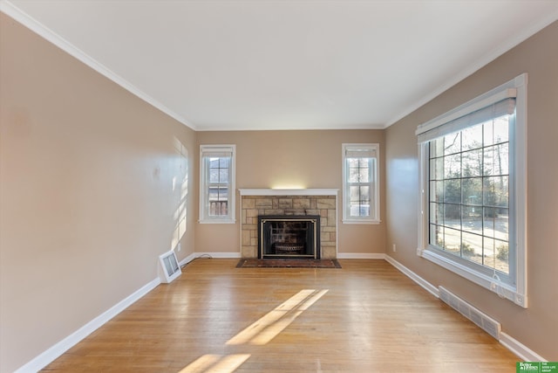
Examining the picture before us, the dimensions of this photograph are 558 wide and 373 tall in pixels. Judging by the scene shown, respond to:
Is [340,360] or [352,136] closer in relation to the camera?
[340,360]

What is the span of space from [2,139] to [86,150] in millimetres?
667

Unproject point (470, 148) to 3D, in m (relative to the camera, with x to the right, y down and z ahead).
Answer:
(2.07, -0.40, 2.58)

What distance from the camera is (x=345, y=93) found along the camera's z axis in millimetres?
3051

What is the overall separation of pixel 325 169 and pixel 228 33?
3343 mm

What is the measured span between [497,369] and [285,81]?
316 cm

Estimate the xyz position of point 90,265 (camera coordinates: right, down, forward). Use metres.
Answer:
(-1.82, 0.76, 2.31)

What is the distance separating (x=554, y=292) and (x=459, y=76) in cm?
212

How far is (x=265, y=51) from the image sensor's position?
83.2 inches

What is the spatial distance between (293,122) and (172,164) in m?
2.25

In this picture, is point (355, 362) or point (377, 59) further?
point (377, 59)

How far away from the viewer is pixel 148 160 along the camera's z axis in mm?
3248

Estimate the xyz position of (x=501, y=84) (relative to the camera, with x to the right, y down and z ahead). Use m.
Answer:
(1.96, -0.90, 2.11)

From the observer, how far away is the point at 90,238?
2.32m

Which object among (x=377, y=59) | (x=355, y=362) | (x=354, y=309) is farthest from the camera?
(x=354, y=309)

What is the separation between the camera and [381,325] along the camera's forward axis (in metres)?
2.41

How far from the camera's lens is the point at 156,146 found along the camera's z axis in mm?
3453

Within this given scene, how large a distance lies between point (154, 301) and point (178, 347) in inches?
42.0

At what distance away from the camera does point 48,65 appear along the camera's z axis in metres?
1.90

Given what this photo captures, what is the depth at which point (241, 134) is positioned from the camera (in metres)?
4.86

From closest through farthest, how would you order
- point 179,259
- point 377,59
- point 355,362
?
point 355,362 < point 377,59 < point 179,259

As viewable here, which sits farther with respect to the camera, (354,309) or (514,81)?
(354,309)

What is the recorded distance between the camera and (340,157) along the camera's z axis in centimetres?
479
